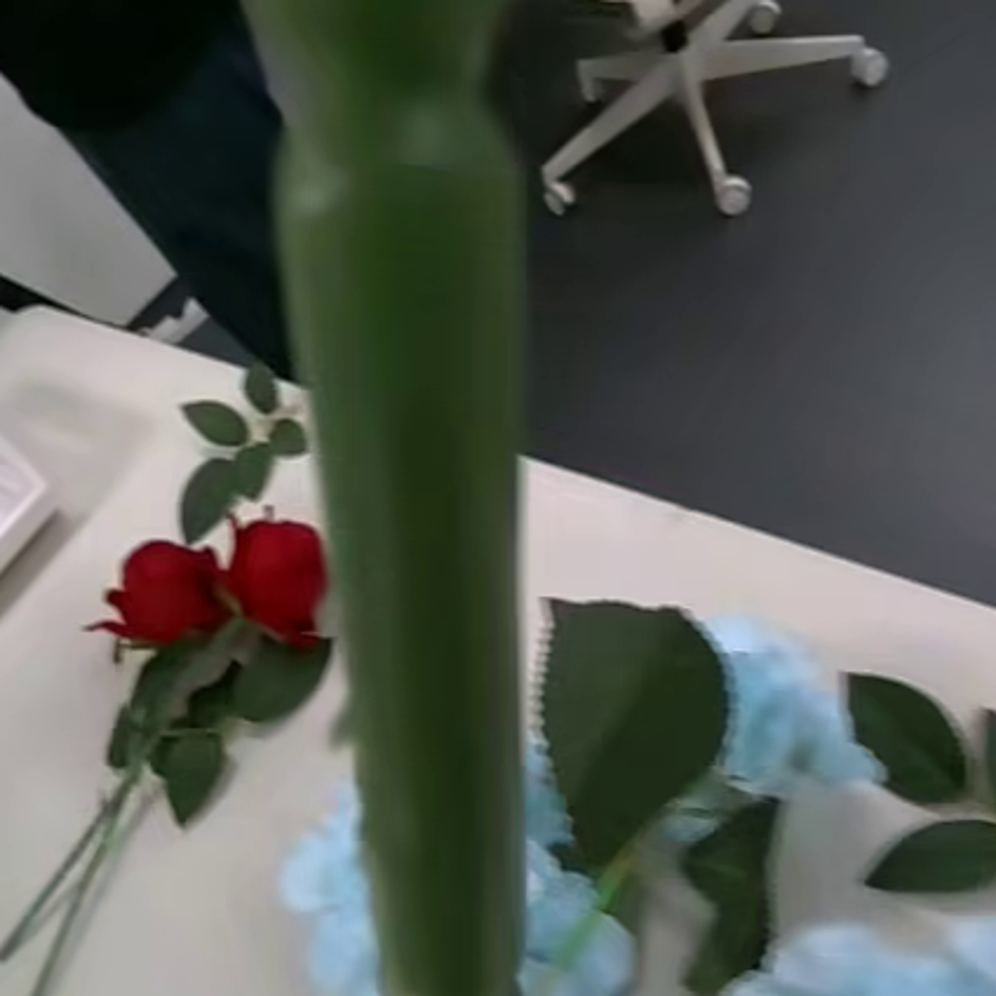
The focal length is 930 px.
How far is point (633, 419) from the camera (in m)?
1.57
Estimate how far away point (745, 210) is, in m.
1.74
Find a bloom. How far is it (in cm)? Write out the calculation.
Pixel: (158, 593)
Edges: (153, 645), (175, 544)
Span in pixels = sqrt((175 - 153)^2 + (645 - 544)^2) = 103 px
True span ≈ 6.2 cm
Depth = focal length * true span / span in pixels = 930 * 6.2 / 103 = 56.0 cm
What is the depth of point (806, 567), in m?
0.47
